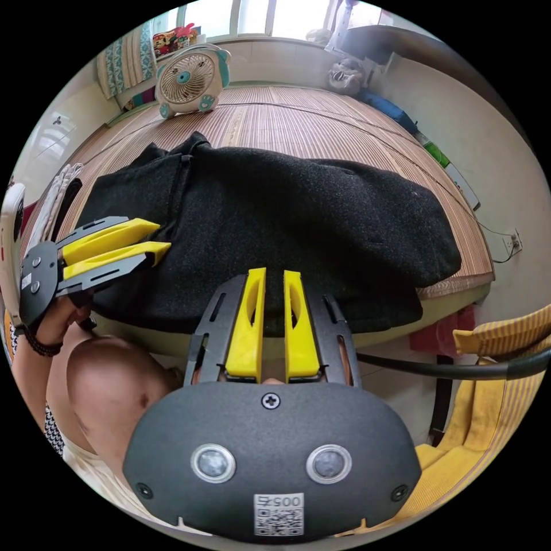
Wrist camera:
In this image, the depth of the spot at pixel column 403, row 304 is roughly 19.6 centimeters.
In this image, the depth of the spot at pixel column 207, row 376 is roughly 5.7 centimeters.
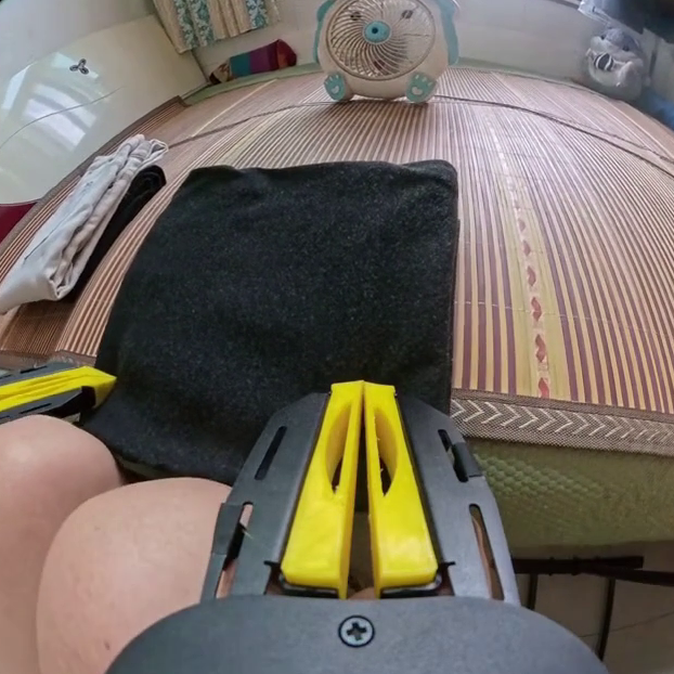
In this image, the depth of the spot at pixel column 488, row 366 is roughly 23.0 centimeters.
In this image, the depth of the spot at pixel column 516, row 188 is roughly 36.0 centimeters.
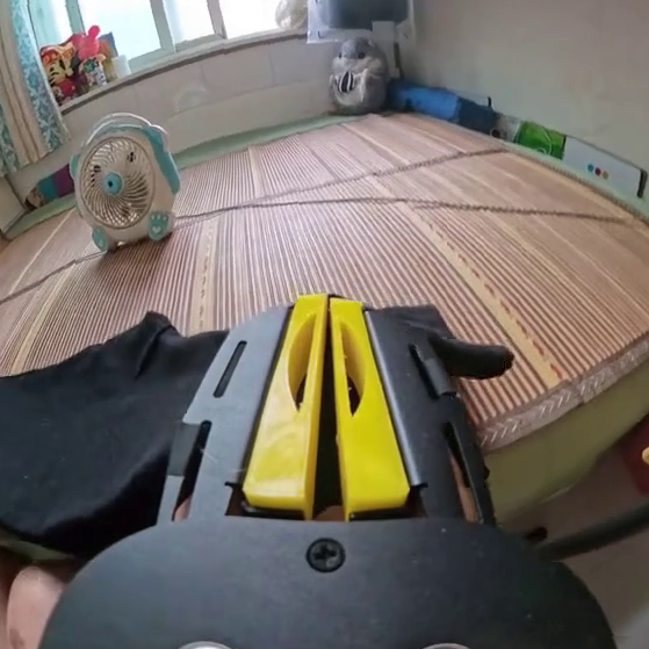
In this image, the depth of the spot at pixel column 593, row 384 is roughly 35.4 centimeters.
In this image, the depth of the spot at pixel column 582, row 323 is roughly 42.0 centimeters.
